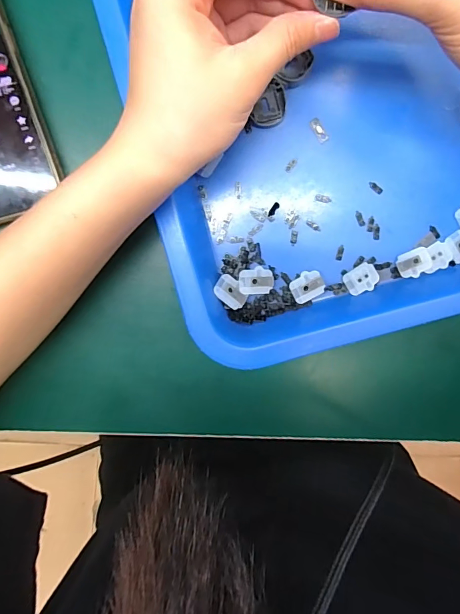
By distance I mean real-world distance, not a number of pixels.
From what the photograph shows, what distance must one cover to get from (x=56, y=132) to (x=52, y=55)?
0.153 feet

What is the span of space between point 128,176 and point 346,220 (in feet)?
0.452

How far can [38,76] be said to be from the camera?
24.6 centimetres

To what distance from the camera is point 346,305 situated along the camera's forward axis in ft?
0.842

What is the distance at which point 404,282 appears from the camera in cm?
25.1

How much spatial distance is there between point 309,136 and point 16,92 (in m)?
0.173

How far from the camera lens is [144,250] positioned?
0.260 metres

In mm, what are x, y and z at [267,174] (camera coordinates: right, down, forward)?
(24, -84, 247)

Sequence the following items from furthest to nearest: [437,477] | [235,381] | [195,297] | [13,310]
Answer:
1. [437,477]
2. [235,381]
3. [195,297]
4. [13,310]

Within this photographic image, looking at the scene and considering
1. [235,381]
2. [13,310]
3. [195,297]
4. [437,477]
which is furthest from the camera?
[437,477]

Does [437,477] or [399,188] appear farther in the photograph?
[437,477]

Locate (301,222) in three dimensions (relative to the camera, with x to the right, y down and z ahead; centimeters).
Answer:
(4.7, -5.5, 25.1)

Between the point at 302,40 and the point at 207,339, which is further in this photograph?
the point at 207,339

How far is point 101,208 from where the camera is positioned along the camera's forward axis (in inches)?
7.30

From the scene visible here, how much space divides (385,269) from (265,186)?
9.6cm

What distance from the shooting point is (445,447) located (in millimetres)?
1066

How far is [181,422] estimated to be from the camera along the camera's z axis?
271mm

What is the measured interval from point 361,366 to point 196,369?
114 mm

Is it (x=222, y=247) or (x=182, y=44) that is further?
(x=222, y=247)

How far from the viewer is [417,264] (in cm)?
24.6

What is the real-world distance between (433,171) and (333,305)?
0.111m

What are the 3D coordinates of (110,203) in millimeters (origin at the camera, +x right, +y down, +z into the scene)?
(-52, -47, 185)

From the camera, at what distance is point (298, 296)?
0.253 m
